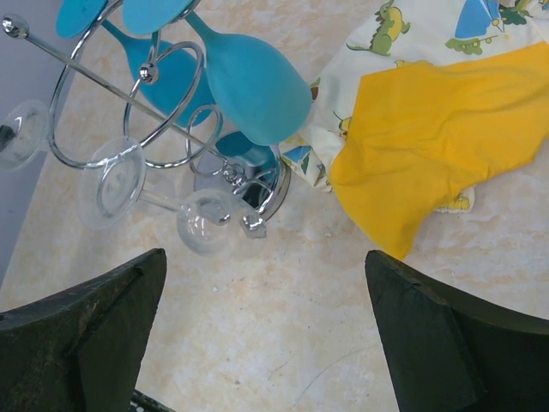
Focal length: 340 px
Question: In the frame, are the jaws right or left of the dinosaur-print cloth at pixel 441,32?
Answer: left

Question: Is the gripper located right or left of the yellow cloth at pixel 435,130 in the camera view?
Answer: left

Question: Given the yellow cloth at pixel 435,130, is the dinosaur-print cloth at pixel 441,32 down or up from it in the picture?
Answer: up

